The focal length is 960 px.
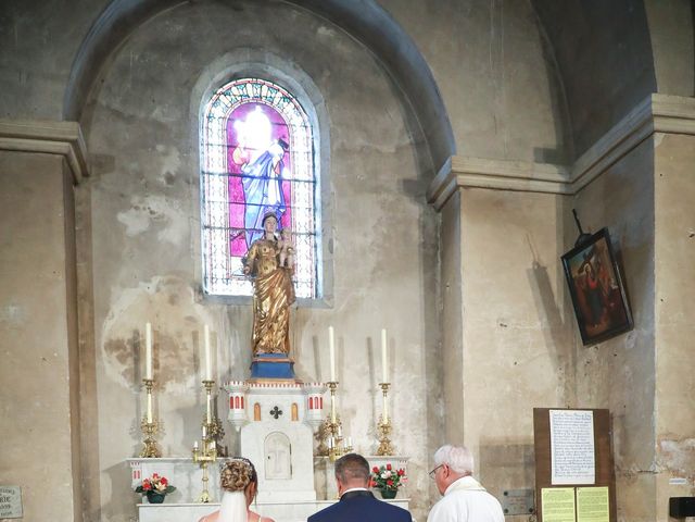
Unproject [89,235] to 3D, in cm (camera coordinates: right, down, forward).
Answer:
(-243, -24, 903)

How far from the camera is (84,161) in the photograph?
29.1 feet

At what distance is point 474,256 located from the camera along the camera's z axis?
366 inches

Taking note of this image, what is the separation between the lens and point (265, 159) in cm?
1014

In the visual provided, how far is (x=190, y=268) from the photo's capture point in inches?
366

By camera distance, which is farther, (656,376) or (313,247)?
(313,247)

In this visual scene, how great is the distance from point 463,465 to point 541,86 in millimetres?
5746

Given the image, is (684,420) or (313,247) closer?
(684,420)

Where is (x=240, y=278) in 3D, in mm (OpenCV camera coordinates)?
(-1077, 180, 9656)

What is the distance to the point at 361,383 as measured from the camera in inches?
373

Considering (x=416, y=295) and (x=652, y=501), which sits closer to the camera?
(x=652, y=501)

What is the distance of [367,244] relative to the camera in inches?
388

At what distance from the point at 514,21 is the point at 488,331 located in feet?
10.8

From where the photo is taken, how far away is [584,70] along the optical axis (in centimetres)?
957

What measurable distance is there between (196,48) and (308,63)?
3.94 ft

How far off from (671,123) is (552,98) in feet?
5.96

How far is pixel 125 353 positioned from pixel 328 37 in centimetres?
405

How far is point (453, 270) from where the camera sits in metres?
9.50

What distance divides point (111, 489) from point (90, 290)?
1825 mm

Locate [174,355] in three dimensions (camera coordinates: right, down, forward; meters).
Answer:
(-1.63, 0.88, 9.02)

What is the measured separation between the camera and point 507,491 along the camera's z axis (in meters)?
8.89
